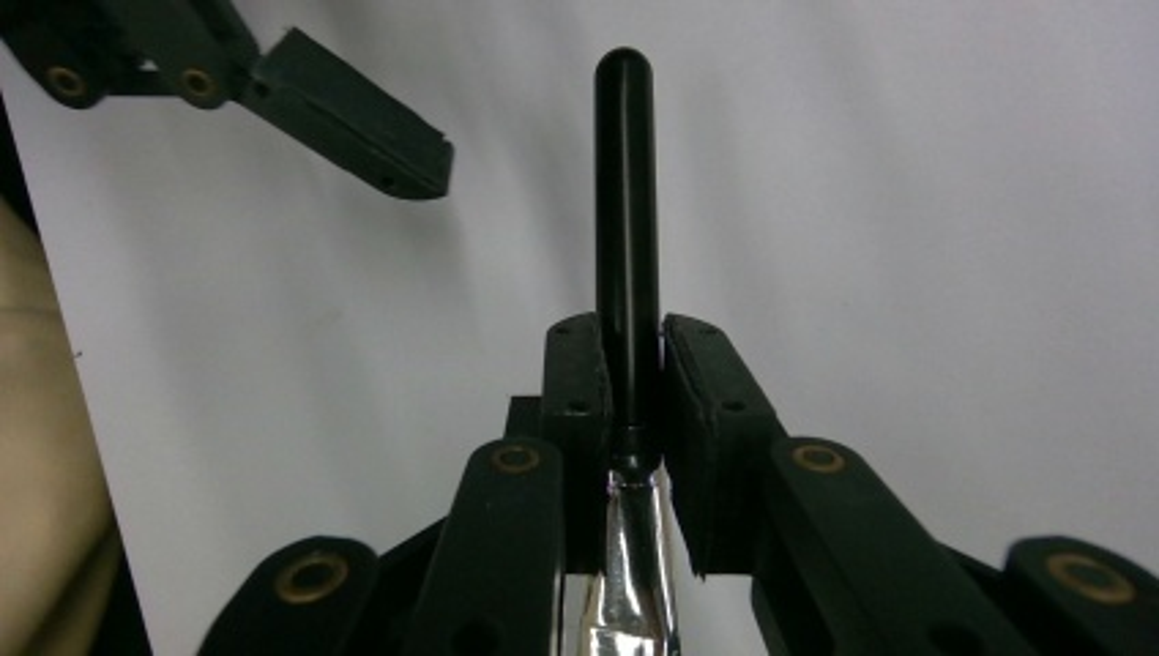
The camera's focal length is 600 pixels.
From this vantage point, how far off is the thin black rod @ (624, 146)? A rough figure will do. 0.09 m.
